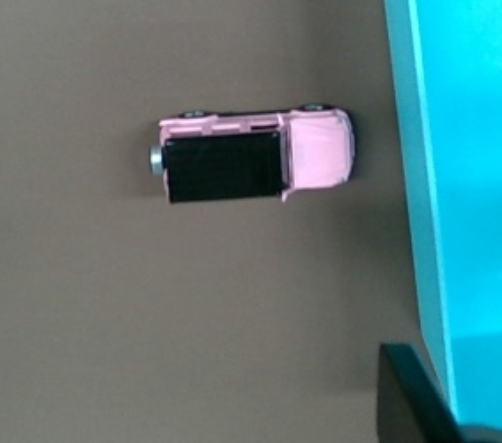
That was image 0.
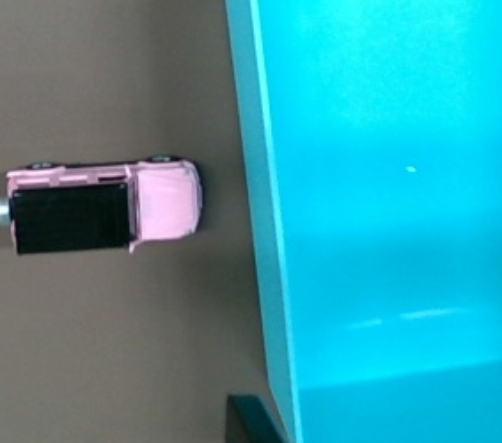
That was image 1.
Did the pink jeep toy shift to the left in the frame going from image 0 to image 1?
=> Yes.
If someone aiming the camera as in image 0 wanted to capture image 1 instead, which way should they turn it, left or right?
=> Right.
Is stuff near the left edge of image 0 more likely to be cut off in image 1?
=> Yes.
